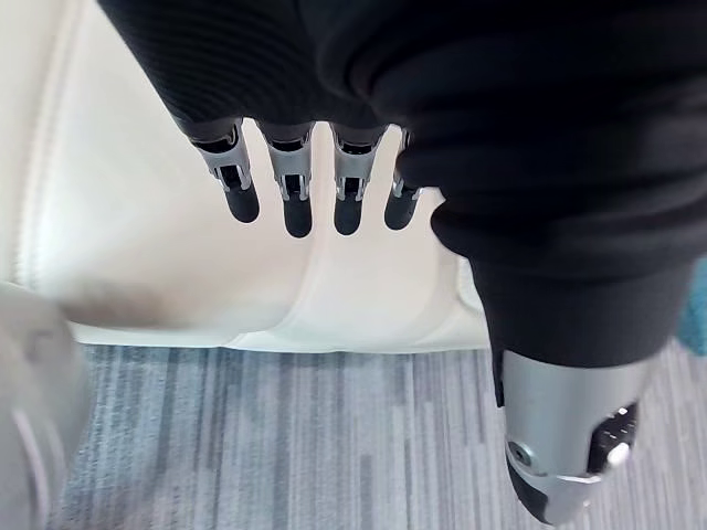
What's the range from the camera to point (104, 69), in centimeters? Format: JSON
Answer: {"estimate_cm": 18.7}
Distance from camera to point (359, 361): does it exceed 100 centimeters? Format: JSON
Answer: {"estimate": false}
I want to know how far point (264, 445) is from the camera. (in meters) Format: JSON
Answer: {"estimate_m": 0.589}
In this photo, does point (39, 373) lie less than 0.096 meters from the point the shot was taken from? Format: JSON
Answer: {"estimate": false}
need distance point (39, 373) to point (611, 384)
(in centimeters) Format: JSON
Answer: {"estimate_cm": 20.0}
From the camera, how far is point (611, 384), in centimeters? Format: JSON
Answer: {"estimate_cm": 6.1}
